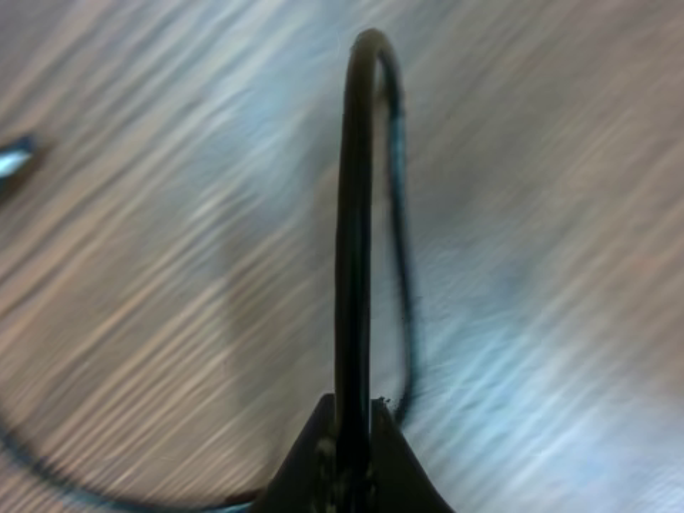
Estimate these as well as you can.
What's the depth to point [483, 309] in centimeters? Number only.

17.3

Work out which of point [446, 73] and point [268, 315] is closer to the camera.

point [446, 73]

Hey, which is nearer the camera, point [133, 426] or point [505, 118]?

point [505, 118]

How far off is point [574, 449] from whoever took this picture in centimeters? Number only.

19.1

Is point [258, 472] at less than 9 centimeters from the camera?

No.

